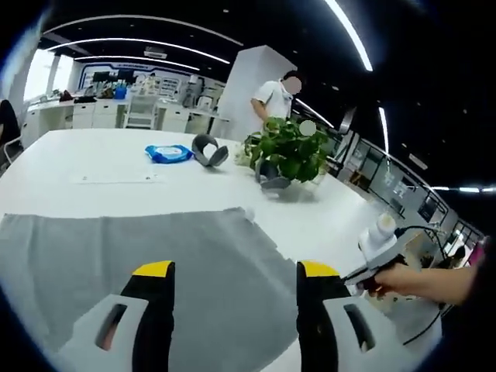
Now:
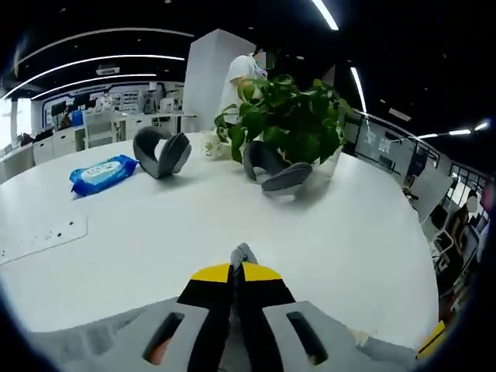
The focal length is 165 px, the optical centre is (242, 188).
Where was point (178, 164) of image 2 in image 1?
[219, 162]
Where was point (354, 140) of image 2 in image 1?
[370, 177]
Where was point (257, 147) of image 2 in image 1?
[265, 163]
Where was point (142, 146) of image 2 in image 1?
[197, 145]
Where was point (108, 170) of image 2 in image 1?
[175, 153]
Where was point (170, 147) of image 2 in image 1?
[218, 153]
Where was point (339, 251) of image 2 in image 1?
[290, 225]
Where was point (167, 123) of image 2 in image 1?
[200, 119]
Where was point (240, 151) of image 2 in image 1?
[255, 163]
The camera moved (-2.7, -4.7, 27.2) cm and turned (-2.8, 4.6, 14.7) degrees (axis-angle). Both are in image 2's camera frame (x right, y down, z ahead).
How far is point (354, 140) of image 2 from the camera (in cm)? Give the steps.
Match in image 1: (370, 177)
Lens distortion: too large to triangulate
Depth by eye ≈ 557.5 cm
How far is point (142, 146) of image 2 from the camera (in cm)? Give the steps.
Match in image 1: (197, 145)
Lens distortion: too large to triangulate
Depth by eye ≈ 35.8 cm
